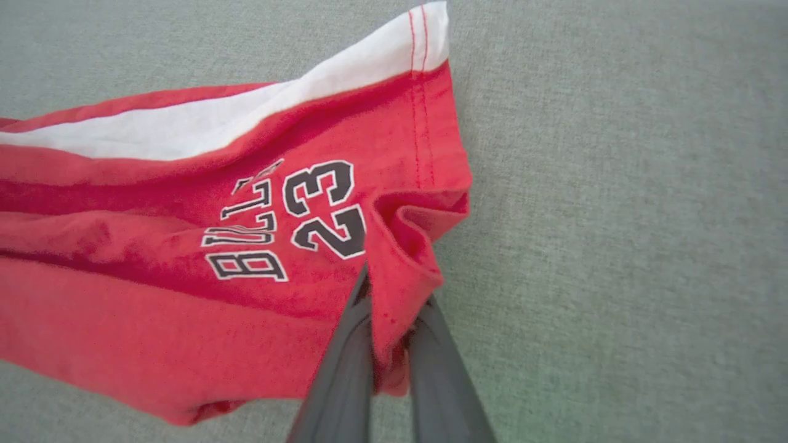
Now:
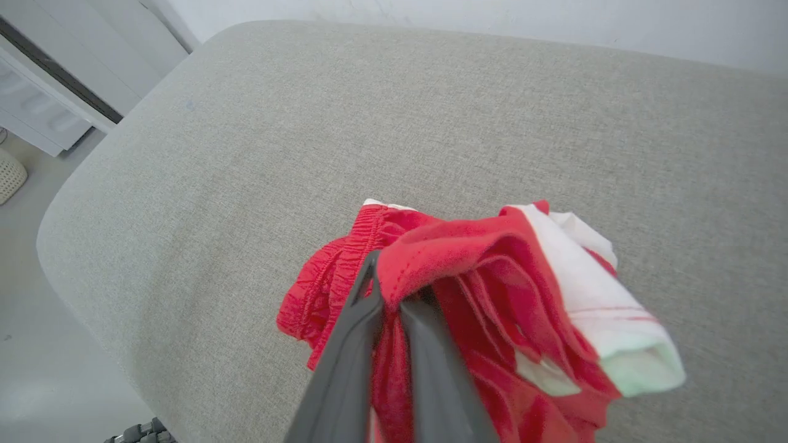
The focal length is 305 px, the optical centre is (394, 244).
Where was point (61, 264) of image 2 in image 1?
out of view
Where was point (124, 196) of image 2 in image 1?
out of view
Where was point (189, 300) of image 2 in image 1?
out of view
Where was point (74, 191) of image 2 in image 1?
out of view
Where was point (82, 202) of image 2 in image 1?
out of view
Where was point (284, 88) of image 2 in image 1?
out of view
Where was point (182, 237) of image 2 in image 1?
out of view
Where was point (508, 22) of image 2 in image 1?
out of view
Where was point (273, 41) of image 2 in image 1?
out of view
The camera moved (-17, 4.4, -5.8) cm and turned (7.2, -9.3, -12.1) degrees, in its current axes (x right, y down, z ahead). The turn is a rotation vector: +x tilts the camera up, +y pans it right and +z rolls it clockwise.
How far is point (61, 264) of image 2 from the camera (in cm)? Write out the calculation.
Match in image 1: out of view, so can't triangulate
Estimated depth: about 33.9 cm
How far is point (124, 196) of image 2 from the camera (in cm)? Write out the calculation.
Match in image 1: out of view, so can't triangulate
Estimated depth: about 34.6 cm
